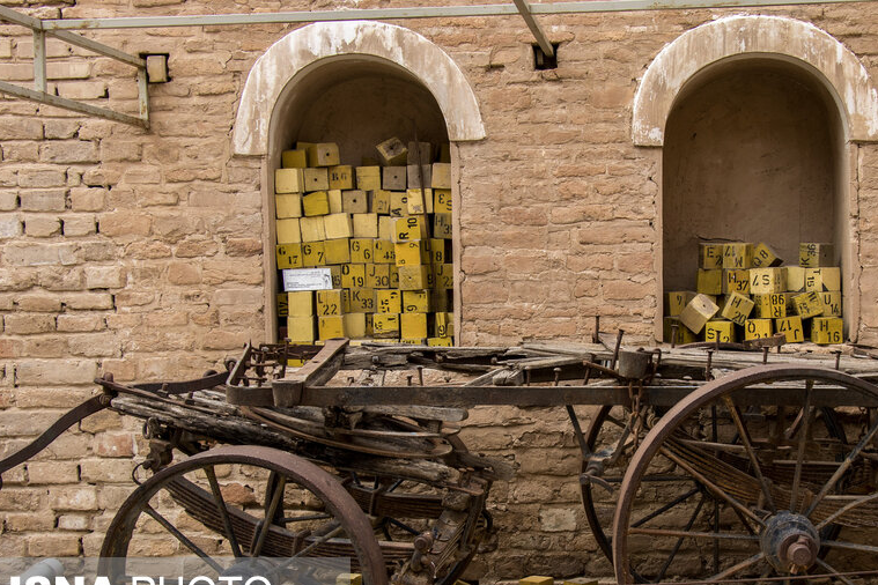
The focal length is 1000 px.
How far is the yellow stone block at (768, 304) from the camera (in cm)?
586.3
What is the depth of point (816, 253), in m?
6.06
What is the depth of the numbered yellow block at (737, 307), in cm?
593.8
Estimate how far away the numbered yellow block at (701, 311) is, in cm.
591.8
